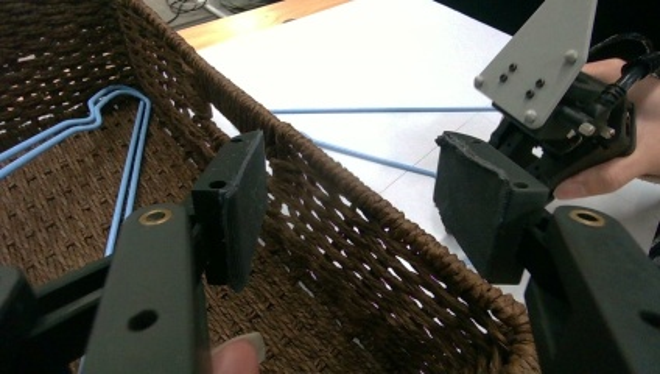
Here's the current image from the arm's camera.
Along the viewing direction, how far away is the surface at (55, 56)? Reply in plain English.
The depth is 28.2 cm.
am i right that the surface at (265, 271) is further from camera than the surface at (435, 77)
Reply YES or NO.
NO.
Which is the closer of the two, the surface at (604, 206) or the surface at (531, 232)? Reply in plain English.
The surface at (531, 232), it seems.
